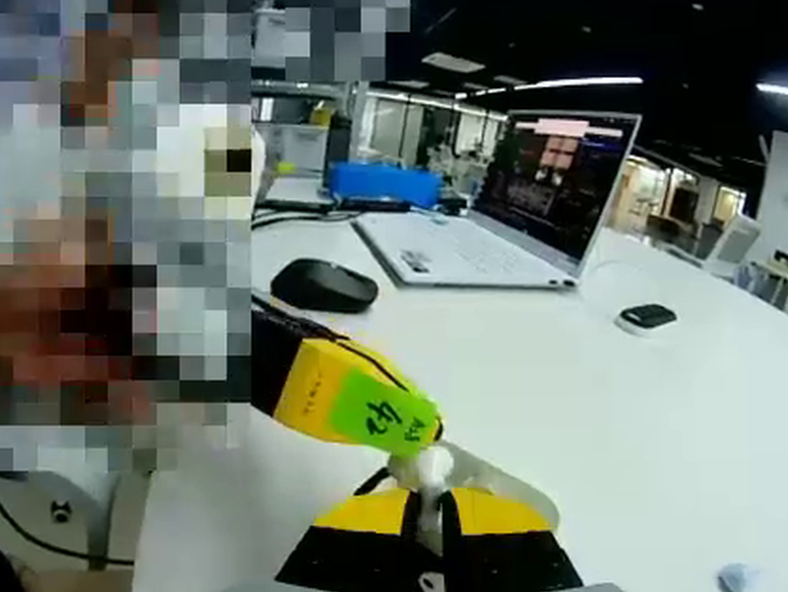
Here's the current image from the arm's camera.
[INFO] farthest of the laptop at pixel (524, 237) and the black mouse: laptop
